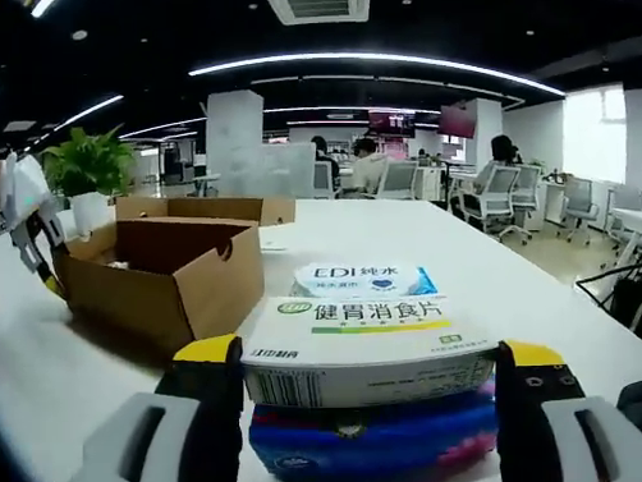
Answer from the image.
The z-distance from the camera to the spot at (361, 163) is 2.57m.
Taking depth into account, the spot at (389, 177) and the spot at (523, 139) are 3.98m apart.
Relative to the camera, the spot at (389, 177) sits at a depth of 2.52m.
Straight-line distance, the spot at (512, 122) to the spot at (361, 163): 4.38m.
